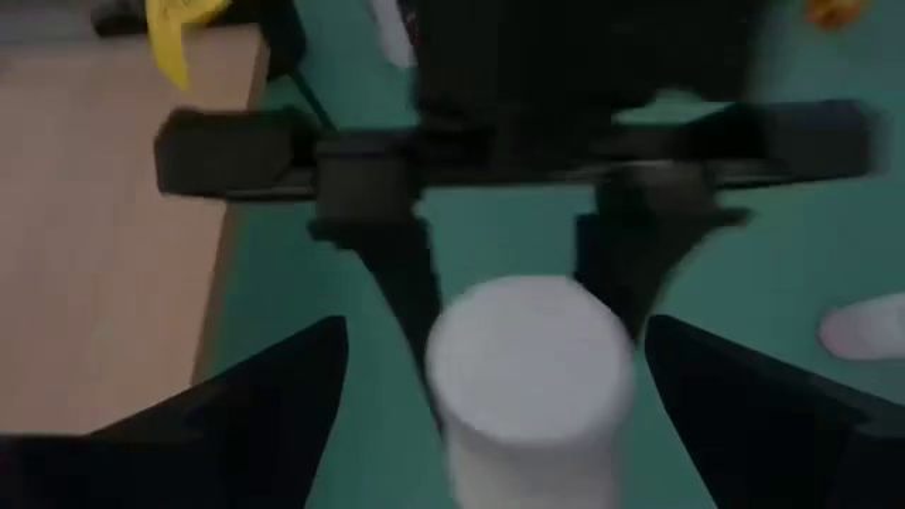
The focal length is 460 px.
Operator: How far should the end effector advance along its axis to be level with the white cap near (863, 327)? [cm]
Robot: Around 14.5 centimetres
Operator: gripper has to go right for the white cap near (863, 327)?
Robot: Yes
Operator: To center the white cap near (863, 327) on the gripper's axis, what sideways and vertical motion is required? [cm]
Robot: 23.3 centimetres right / 7.5 centimetres down
